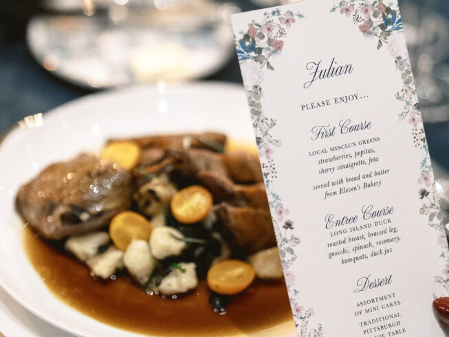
Is the menu card near [355, 209] nearer the camera than the wine glass stem near [428, 12], or is it the reverse?

the menu card

Pick the farther one: the blurred plate in background near [132, 32] or point [360, 16].

the blurred plate in background near [132, 32]

What distance is point [302, 58] from the camera at? Round it.

roughly 41 centimetres

How far apart are the wine glass stem near [428, 12] and the menu card near [355, 209] in real space, point to point? Round it.

roughly 43 centimetres

For my depth test, please say which of point [131, 153] and point [423, 69] is the farther object.

point [423, 69]

I want to know how far point [302, 58] is from the blurred plate in background near [132, 32]. Round it.

roughly 35 centimetres

What is the direct line distance between point [423, 69] and point [360, 16]? Round it.

roughly 34 centimetres

